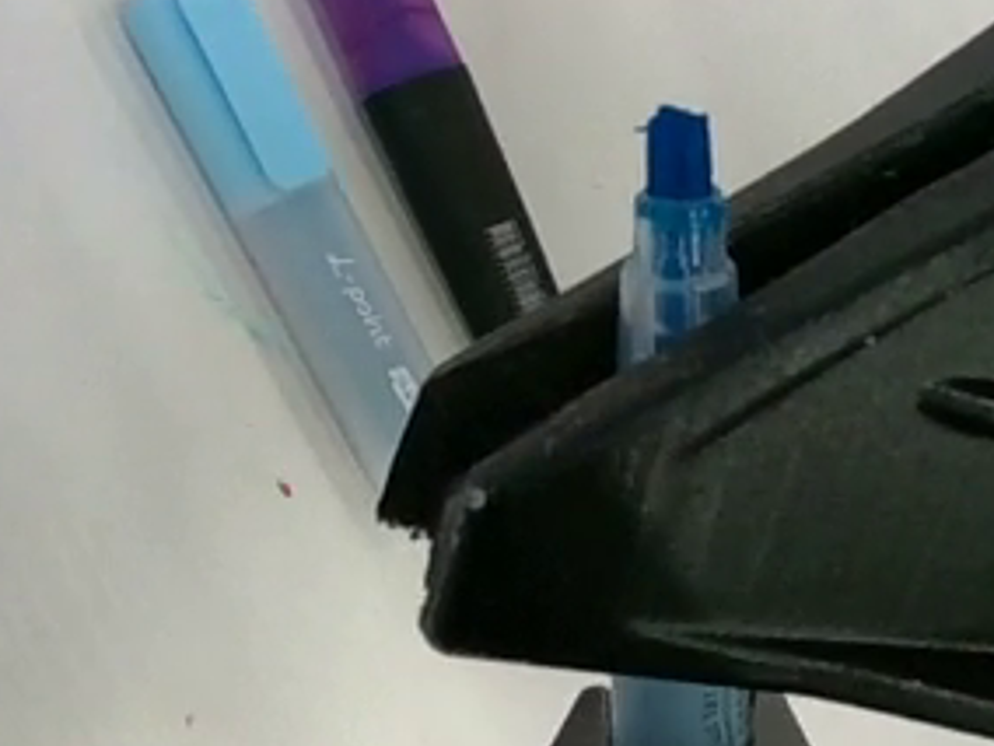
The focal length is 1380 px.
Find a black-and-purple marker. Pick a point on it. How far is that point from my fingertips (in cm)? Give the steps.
Where the fingertips would meet: at (678, 715), depth ≈ 14.9 cm
Black-and-purple marker: at (400, 57), depth ≈ 29.0 cm
Ahead = object depth - fingertip depth = 29.0 - 14.9 = 14.1 cm
Right of the fingertips ≈ -6.0 cm
Down from the fingertips ≈ -12.1 cm
Distance = sqrt(ahead^2 + right^2 + down^2) = sqrt(14.1^2 + (-6.0)^2 + (-12.1)^2) = 19.5 cm
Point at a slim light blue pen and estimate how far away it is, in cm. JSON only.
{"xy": [680, 733], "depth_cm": 11.2}
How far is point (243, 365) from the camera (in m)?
0.270
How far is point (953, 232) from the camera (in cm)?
9.0
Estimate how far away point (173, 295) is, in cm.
26.2
